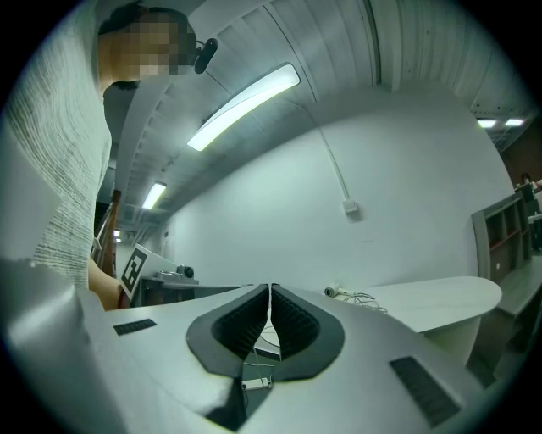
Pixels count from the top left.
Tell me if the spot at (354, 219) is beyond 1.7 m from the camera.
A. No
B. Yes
A
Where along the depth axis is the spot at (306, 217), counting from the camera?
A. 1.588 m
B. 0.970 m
B
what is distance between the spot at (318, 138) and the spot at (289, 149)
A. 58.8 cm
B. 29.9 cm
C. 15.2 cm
B
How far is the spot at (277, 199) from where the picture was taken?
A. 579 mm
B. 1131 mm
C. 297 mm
B
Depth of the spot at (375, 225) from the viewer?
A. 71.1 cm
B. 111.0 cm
A
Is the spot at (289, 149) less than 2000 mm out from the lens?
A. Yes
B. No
A
